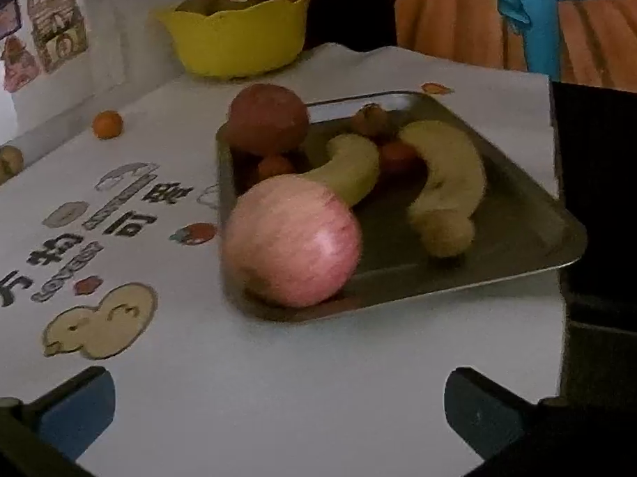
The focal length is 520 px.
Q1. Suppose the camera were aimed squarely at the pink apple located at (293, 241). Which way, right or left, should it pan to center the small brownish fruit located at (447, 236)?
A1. Right.

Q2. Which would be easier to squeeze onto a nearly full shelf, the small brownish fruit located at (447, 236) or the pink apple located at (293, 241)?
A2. The small brownish fruit.

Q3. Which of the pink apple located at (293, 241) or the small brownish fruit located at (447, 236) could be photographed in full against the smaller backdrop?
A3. The small brownish fruit.

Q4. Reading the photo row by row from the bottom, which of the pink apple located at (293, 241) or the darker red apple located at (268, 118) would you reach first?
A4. The pink apple.

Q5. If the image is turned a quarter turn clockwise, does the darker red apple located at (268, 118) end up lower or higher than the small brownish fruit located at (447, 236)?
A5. Higher.

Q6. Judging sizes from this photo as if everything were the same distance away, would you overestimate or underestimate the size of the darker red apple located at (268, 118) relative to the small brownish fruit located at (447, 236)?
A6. Underestimate.

